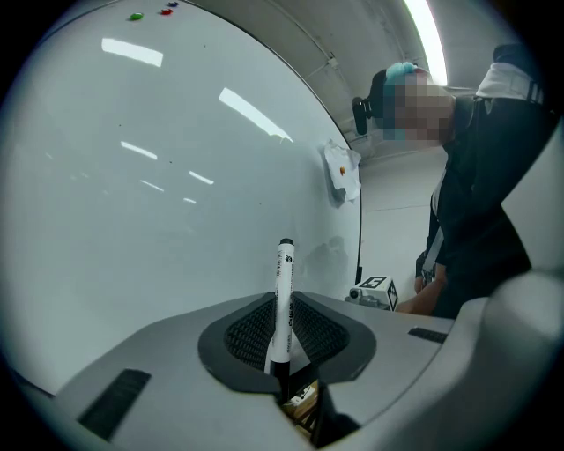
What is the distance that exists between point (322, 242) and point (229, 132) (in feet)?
0.965

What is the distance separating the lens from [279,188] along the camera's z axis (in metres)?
0.229

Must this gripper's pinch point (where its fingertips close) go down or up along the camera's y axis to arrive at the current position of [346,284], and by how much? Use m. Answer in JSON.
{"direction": "down", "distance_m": 0.155}

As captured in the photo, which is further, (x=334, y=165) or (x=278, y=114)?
(x=334, y=165)

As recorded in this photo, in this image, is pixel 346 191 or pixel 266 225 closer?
pixel 266 225

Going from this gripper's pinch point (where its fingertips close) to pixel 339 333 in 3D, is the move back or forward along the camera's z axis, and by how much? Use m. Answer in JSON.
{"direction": "back", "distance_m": 0.055}

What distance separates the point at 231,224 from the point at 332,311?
148 mm

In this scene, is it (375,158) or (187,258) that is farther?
(375,158)

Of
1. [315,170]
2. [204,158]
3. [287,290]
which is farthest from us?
[315,170]

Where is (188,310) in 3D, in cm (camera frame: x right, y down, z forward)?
(-11.0, 9.8, 12.0)

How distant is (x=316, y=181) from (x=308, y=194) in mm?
55

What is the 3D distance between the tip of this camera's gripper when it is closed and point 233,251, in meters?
0.094

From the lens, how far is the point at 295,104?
0.935 ft

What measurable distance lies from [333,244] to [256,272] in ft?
0.812

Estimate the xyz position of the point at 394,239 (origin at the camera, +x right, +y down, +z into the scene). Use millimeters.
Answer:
(1518, 175, 1501)

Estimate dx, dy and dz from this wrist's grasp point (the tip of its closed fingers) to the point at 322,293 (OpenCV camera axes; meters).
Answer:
(0.091, 0.118, 0.200)

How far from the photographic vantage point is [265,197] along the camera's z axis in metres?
0.208

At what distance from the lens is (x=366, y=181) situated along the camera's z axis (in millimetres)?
2063

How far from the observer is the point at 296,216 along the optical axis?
255mm

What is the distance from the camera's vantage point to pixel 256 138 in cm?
19.9

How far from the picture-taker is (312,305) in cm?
8.3

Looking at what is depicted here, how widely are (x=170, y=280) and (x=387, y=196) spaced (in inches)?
95.83

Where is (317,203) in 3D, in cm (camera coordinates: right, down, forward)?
(8.3, -5.4, 31.0)

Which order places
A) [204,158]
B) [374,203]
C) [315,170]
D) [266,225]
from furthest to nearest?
[374,203], [315,170], [266,225], [204,158]

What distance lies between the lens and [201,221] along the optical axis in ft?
0.462

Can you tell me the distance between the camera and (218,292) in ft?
0.486

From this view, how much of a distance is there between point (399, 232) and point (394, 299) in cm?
185.8
